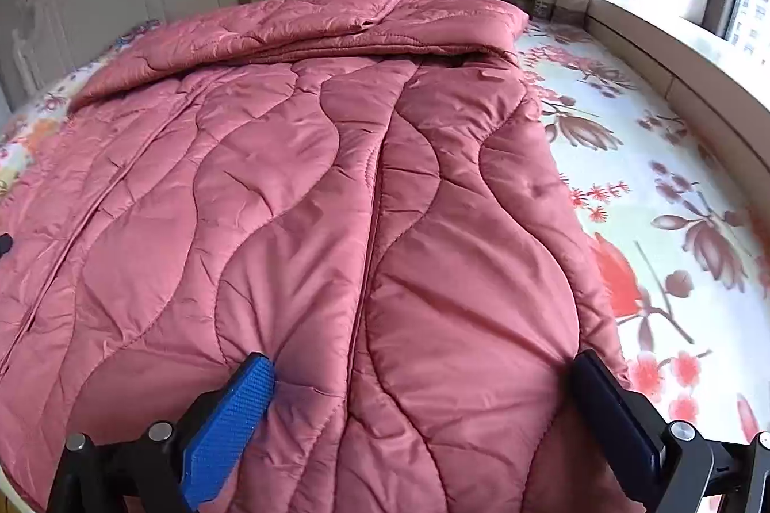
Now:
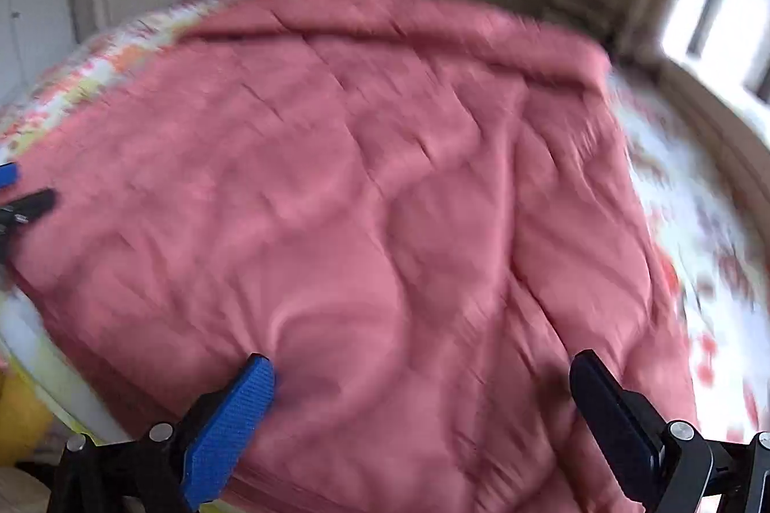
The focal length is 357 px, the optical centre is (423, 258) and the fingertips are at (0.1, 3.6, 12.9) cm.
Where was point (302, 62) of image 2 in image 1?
[170, 107]
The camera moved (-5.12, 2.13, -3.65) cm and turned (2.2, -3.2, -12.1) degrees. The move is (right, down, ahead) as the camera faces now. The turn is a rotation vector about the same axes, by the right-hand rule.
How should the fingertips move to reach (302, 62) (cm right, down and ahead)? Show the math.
In image 1: (170, 107)
Lens distortion: too large to triangulate
Estimated depth ≈ 23.4 cm
Right of the camera ≈ -9.4 cm
Down from the camera ≈ -15.1 cm
Offset = (right, down, depth) - fingertips = (-9.4, -15.1, 23.4) - (0.1, 3.6, 12.9) = (-9.5, -18.7, 10.5) cm
Between the fingers? no
